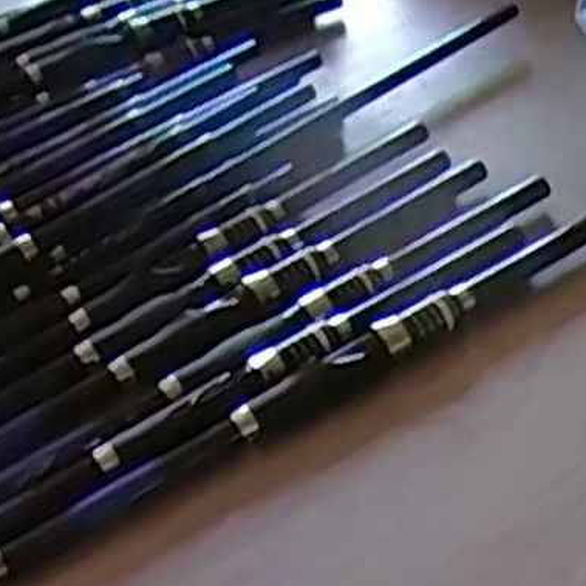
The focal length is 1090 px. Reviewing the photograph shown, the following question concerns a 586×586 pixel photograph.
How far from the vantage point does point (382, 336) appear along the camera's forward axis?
73.4cm

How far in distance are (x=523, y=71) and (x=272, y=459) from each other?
0.504 m

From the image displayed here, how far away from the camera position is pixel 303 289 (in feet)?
2.579

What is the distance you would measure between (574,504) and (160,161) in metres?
0.449

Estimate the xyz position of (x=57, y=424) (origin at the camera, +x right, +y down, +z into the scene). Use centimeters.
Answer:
(-15.2, 8.5, 72.5)

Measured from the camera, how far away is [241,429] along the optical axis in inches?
27.56

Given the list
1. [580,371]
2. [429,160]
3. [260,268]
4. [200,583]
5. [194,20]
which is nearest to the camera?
[200,583]

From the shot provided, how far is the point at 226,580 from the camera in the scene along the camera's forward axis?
2.059ft

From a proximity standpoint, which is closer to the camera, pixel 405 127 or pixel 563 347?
pixel 563 347

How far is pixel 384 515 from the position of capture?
0.646 m

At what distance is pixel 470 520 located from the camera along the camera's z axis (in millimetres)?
632

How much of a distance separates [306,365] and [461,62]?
429mm

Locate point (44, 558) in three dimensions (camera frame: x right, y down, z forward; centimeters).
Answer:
(-14.4, 15.5, 65.3)

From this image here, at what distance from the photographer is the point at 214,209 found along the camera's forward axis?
876 millimetres

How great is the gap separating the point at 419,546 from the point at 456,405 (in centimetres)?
11.4

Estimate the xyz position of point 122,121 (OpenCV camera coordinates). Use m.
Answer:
(-0.149, -0.151, 0.967)

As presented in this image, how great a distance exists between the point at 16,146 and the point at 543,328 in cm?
49.6

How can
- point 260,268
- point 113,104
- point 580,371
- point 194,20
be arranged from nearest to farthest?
point 580,371 < point 260,268 < point 113,104 < point 194,20

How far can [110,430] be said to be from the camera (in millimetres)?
711

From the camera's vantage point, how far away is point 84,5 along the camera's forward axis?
3.777ft

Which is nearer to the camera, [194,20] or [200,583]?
[200,583]

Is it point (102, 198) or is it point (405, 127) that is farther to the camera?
point (405, 127)

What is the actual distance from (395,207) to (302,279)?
105 mm
